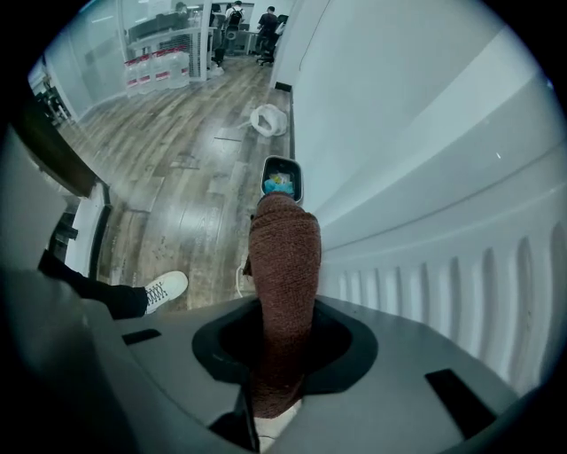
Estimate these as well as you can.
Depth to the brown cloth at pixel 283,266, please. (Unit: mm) 75
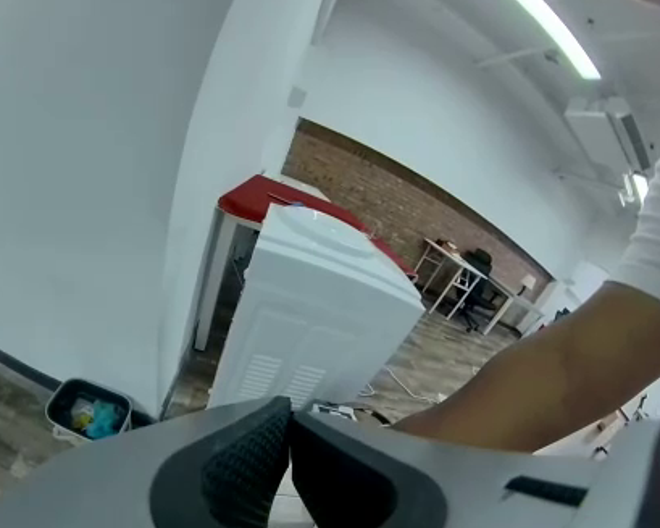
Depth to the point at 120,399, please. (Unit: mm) 500
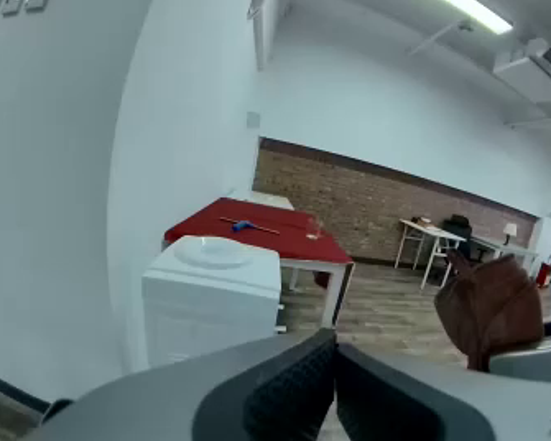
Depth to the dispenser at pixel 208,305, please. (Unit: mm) 481
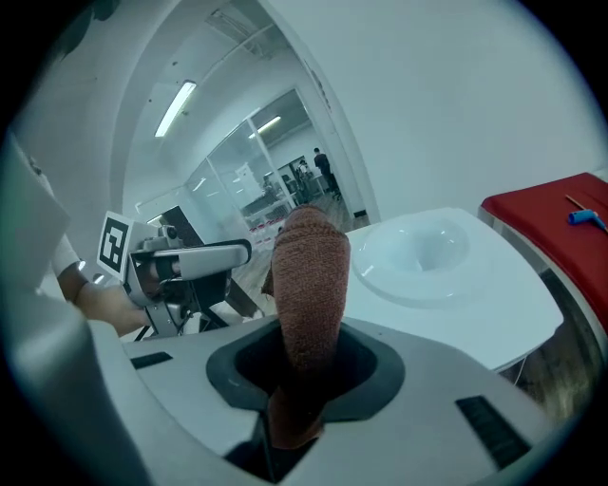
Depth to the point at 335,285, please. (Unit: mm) 77
